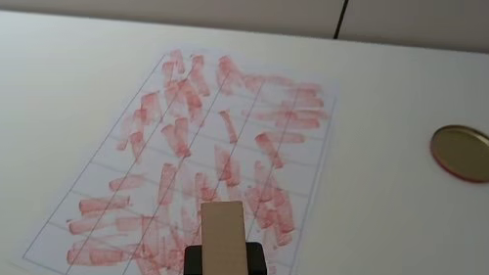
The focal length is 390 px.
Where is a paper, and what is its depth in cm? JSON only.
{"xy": [215, 127], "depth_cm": 36.6}
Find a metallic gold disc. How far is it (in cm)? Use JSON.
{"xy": [463, 151], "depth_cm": 35.1}
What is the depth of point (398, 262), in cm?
28.8
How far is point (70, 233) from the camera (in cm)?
29.8
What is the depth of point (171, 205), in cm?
31.5
